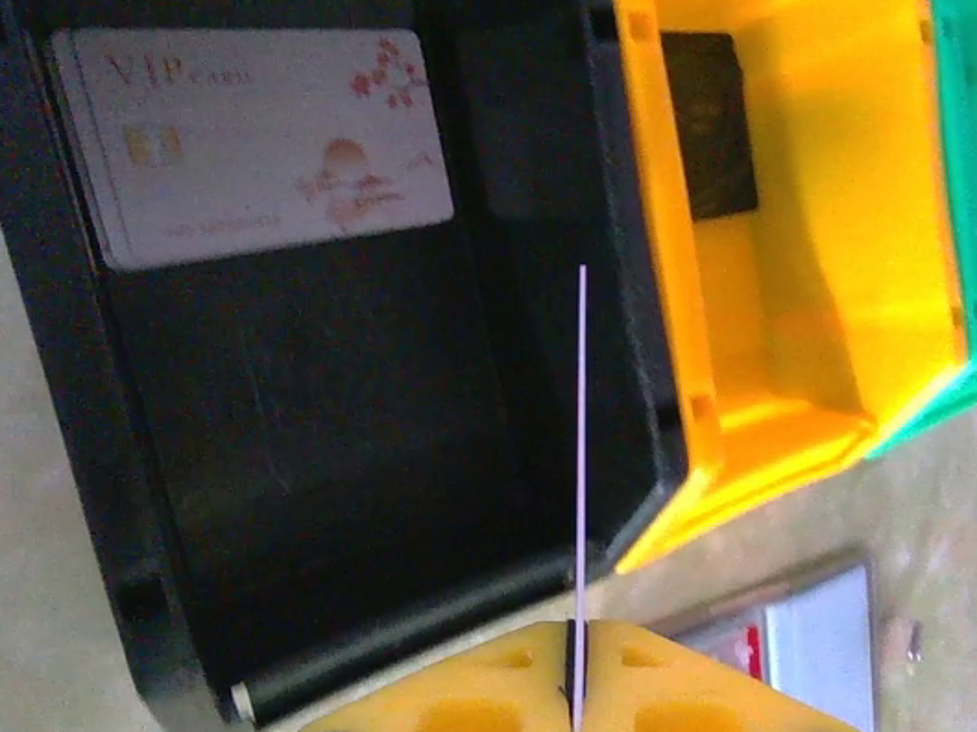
The real-world width of the card is close to 0.055 meters.
Along the camera's viewing axis, the card is 0.184 meters out.
The maximum extent of the card is roughly 0.090 meters.
From the look of it, the black bin is 0.202 meters from the camera.
